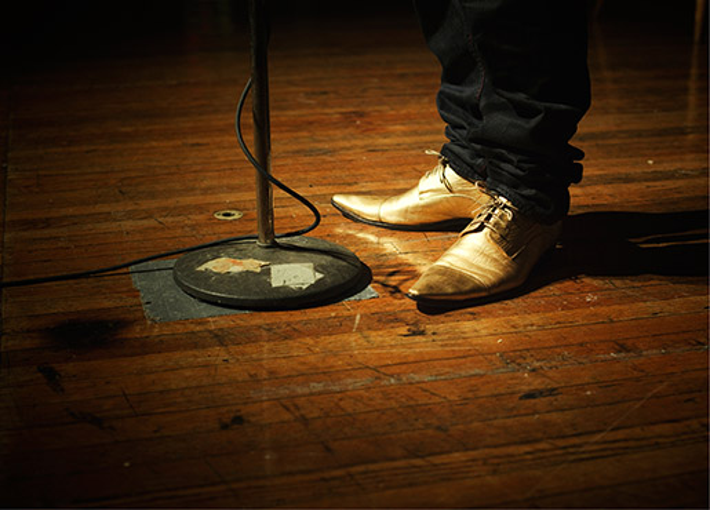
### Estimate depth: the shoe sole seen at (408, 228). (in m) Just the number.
1.88

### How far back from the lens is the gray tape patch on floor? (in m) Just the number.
1.64

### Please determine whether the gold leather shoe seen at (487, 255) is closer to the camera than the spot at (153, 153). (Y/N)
Y

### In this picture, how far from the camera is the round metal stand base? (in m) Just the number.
1.66

